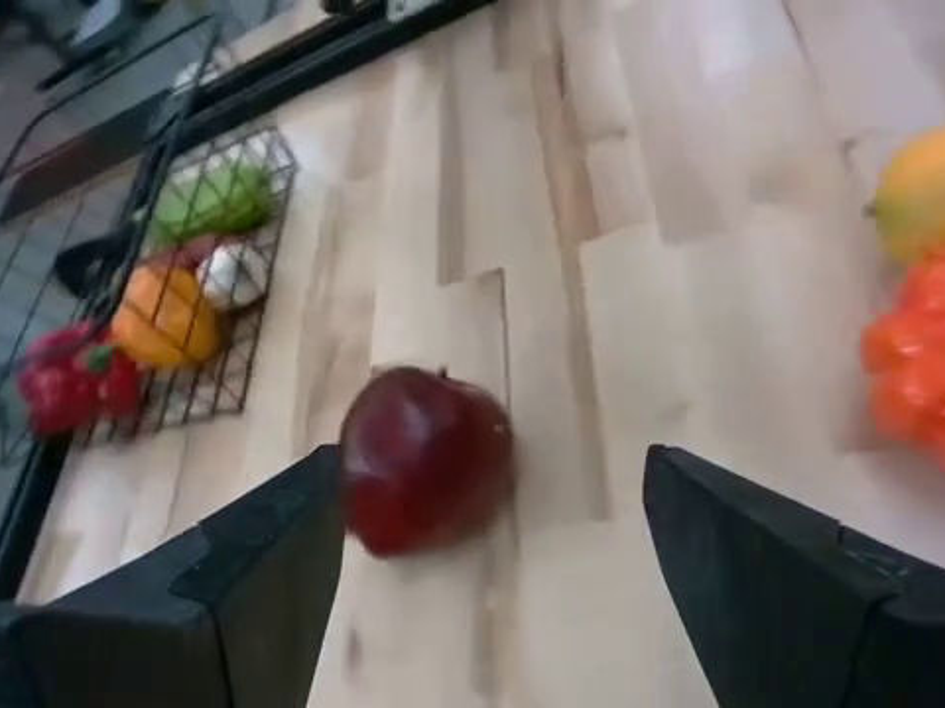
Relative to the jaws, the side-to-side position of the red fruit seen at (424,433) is 1.7 centimetres left.
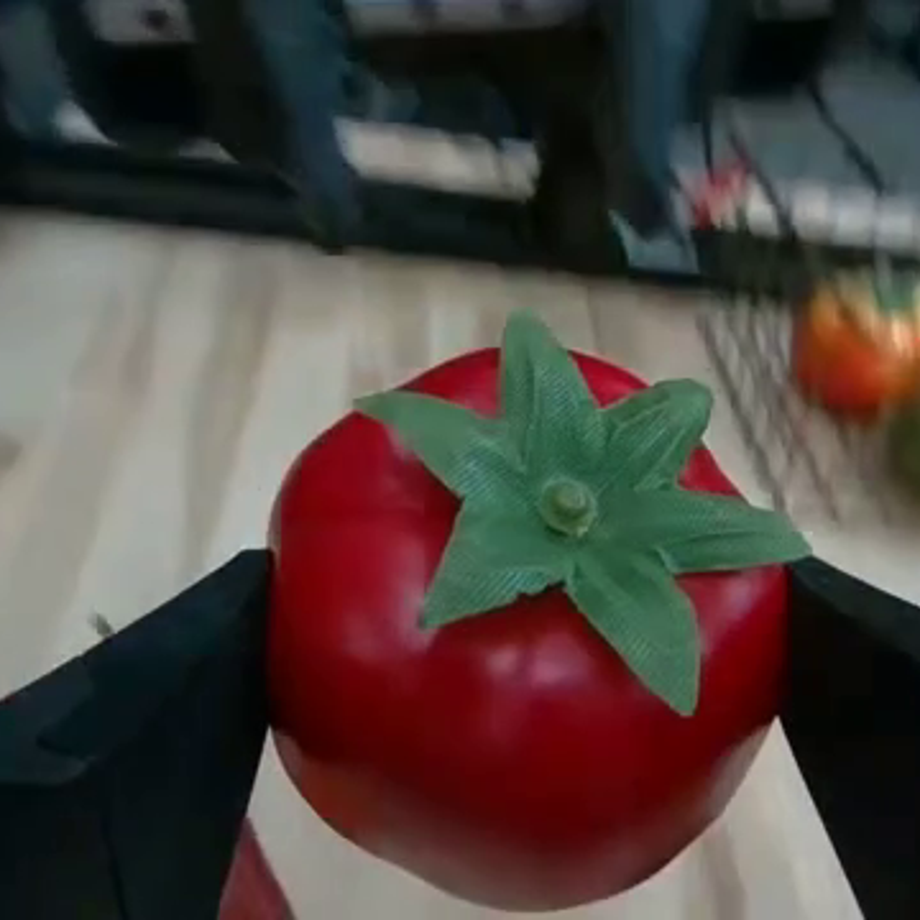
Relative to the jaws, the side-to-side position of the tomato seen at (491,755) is 0.8 centimetres left.
